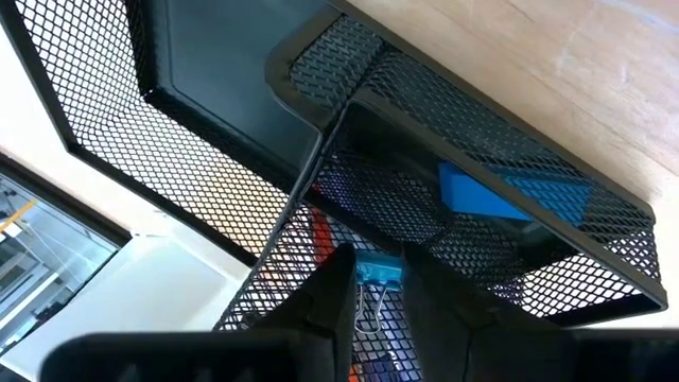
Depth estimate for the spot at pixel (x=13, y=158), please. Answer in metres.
0.386 m.
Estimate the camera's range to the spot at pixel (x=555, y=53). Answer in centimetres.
9.3 cm.
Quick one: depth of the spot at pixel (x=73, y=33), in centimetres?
12.1 cm.
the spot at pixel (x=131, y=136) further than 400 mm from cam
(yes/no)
No.
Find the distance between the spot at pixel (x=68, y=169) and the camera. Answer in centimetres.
33.2 cm.
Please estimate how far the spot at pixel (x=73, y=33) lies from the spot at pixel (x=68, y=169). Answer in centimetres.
27.4 cm.
